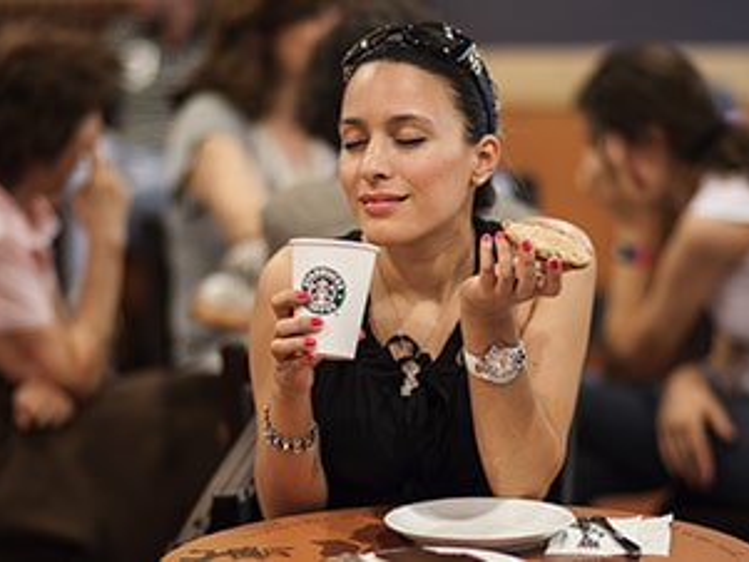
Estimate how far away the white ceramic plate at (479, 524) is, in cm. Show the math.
Edge pixels: (382, 518), (568, 526)
Real size: about 21.9 cm
Size in the image = sqrt((568 - 382)^2 + (526 - 518)^2) = 186 px
Focal length: about 1860 px
Depth = focal length * real size / size in the image = 1860 * 21.9 / 186 = 219.0 cm
